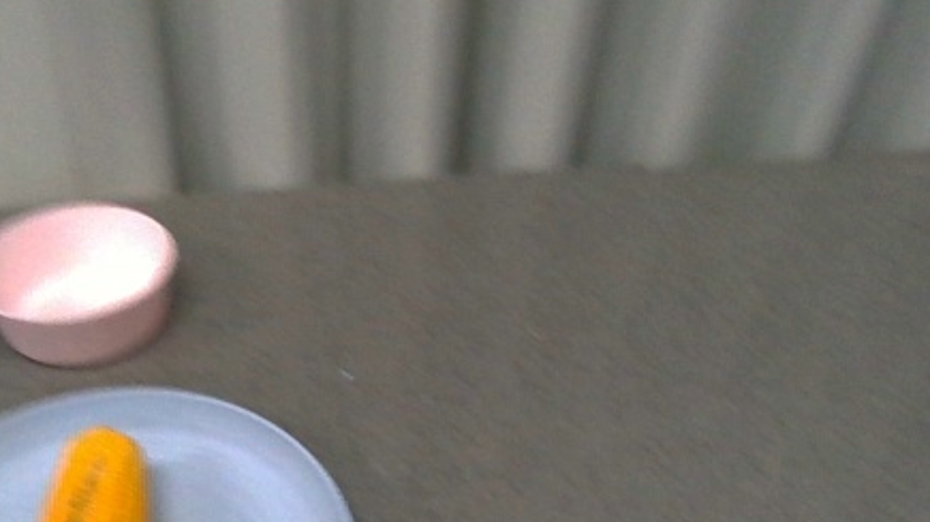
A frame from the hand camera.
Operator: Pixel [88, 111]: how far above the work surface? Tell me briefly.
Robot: It's 7.6 cm up.
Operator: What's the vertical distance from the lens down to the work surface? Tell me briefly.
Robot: The camera is at 33.4 cm.
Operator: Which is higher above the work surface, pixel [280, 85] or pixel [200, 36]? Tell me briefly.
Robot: Pixel [200, 36] is higher.
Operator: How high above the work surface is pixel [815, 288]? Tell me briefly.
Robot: Its height is 0.0 cm.
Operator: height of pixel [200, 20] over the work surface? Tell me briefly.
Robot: Its height is 12.7 cm.
